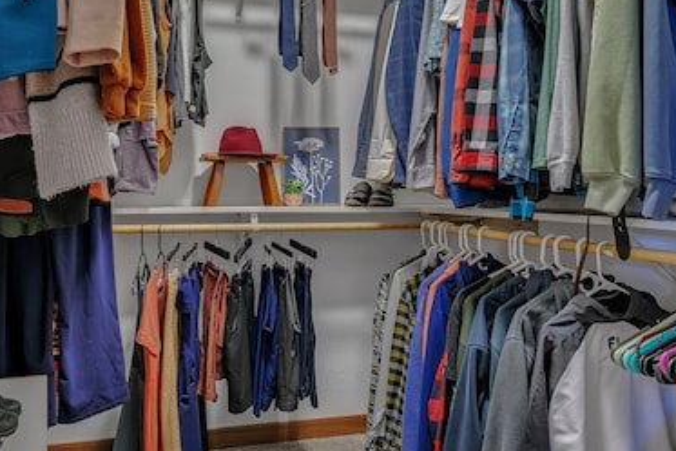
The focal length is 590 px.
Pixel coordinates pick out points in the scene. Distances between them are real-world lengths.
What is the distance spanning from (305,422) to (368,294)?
0.69 metres

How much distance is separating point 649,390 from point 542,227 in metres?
0.82

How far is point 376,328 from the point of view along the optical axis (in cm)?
257

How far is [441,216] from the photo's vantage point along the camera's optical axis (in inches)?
109

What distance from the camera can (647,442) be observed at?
158 centimetres

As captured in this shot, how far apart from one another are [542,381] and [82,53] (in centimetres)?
142

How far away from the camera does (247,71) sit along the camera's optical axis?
2.70 m

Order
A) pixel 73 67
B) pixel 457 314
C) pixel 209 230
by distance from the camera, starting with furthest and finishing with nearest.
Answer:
pixel 209 230 > pixel 457 314 > pixel 73 67

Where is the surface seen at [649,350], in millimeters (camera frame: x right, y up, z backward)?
(649, -261, -1365)

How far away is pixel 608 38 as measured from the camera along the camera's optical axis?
4.23 ft

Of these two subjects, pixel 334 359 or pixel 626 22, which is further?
pixel 334 359

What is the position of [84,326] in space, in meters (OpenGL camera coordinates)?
(-0.81, -0.32, -1.79)

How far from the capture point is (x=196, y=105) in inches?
87.7

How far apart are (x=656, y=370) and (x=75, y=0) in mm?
1294

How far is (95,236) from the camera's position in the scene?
181cm

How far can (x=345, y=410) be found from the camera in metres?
2.94

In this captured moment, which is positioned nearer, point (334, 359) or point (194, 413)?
point (194, 413)

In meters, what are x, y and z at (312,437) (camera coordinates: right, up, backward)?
(-0.14, -1.00, -2.86)

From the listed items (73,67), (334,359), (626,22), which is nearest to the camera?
(73,67)

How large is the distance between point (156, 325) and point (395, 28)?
4.72 feet

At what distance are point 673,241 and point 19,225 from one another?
190 cm

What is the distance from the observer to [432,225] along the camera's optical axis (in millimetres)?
2669

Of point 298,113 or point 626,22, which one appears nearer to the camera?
point 626,22
